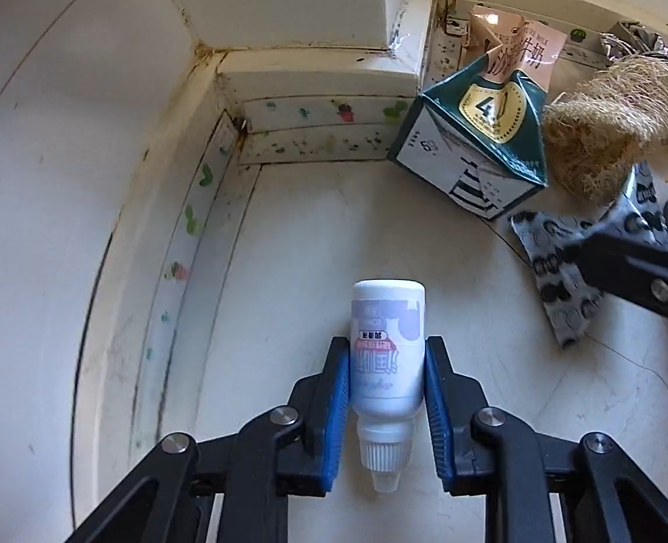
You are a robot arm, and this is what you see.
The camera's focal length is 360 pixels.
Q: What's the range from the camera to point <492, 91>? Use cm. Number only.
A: 12.0
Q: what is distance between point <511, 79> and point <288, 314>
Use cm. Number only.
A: 13.0
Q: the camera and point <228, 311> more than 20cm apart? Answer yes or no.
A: no
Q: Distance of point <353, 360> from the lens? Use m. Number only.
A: 0.110
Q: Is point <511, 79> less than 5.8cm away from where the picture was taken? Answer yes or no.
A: no
